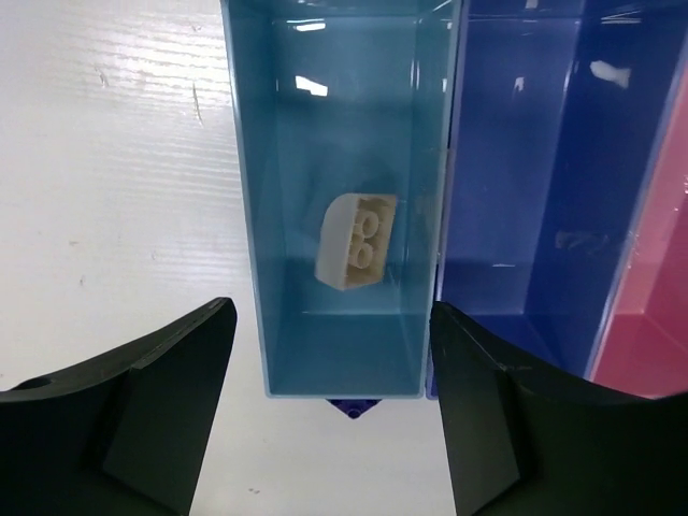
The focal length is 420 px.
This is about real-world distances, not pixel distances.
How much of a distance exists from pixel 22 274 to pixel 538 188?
0.302 meters

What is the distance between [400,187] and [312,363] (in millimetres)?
103

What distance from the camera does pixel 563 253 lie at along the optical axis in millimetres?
209

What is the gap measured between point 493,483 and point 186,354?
0.077 m

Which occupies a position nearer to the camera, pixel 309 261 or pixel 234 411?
pixel 309 261

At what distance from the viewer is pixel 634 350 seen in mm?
226

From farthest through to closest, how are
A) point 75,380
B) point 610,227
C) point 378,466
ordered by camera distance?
point 378,466 → point 610,227 → point 75,380

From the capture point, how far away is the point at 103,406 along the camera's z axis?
74 mm

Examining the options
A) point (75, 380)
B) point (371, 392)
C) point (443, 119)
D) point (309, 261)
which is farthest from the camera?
point (309, 261)

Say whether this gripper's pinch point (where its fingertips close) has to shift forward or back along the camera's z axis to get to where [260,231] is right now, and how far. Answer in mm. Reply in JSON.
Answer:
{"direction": "forward", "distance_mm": 25}

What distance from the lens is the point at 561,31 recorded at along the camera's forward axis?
190 mm

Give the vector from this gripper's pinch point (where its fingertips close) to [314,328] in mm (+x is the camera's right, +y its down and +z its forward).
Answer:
(-11, 22, 95)

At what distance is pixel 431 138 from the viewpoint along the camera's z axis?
0.539 ft

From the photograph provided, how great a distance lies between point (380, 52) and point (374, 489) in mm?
314

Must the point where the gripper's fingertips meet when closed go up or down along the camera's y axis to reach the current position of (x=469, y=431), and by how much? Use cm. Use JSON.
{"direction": "down", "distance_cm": 2.2}

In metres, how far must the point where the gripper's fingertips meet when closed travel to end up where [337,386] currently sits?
0.067

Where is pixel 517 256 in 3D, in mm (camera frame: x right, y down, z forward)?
(99, -3, 240)

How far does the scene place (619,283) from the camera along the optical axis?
6.69 inches

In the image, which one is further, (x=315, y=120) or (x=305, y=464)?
(x=305, y=464)

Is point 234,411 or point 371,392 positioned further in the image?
point 234,411

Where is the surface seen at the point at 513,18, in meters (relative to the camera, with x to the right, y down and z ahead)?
(0.076, -0.109, 0.187)

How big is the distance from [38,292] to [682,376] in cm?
36.1

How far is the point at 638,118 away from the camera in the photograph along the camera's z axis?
0.155m

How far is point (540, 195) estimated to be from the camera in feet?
0.735

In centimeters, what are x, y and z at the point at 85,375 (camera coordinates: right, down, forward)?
(-5.0, 2.2, 8.1)

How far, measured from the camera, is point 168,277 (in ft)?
0.826

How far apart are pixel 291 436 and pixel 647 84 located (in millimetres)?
291
